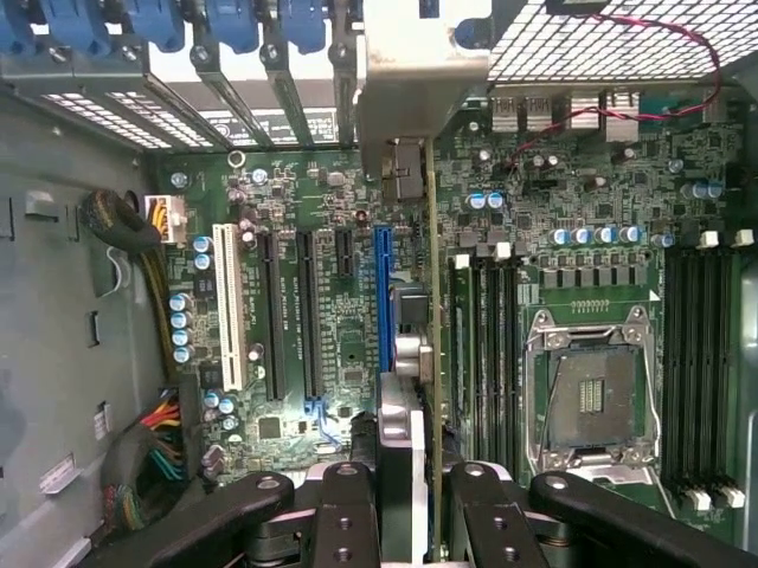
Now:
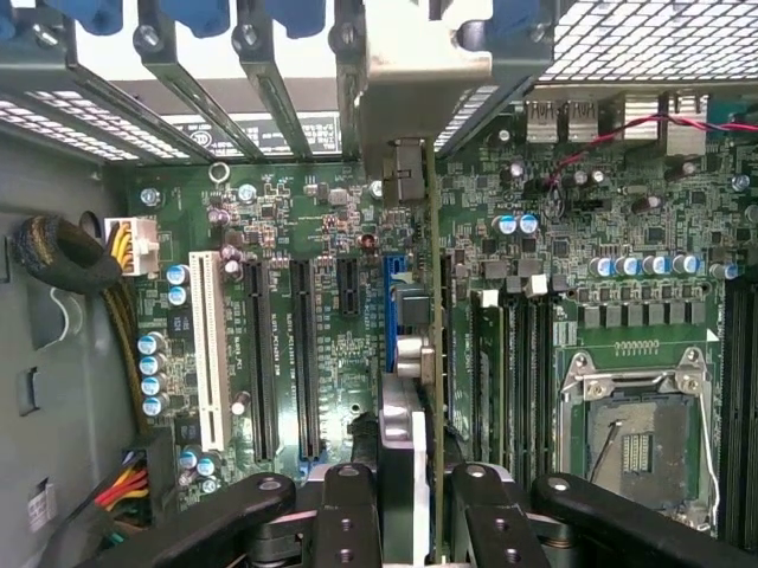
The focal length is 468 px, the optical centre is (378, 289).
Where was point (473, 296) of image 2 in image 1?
[449, 261]
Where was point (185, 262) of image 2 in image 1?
[208, 233]
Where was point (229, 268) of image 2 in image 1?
[245, 237]
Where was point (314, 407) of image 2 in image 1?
[317, 356]
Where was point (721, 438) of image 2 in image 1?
[663, 383]
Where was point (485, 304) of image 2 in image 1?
[458, 266]
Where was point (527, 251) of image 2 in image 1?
[496, 224]
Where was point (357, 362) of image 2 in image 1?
[352, 318]
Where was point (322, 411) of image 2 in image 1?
[324, 359]
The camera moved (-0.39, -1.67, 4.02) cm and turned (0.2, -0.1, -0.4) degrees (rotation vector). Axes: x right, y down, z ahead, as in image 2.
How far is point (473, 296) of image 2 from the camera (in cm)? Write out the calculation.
Same point in image 1: (449, 261)
Lens distortion: small
With the camera's turn undone = (449, 261) rotated by (-0.2, 0.1, 0.4) degrees = (450, 263)
Parallax in y = 263 - 296 = -33 px
Pixels from centre = 263 - 289 = -26 px
Depth = (focal length · move down - pixels from centre · move ahead) / parallax = (468 · (-1.67) - (-26) · 4.02) / (-33) = (-781.56 - (-104.52)) / (-33) = -677.04 / (-33) = 20.5 cm
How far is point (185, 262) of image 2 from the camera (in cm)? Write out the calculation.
Same point in image 1: (208, 233)
Lens distortion: small
With the camera's turn undone = (208, 233) rotated by (-0.2, 0.1, 0.4) degrees = (209, 234)
Parallax in y = 234 - 262 = -28 px
Pixels from centre = 234 - 289 = -55 px
Depth = (focal length · move down - pixels from centre · move ahead) / parallax = (468 · (-1.67) - (-55) · 4.02) / (-28) = (-781.56 - (-221.1)) / (-28) = -560.46 / (-28) = 20.0 cm
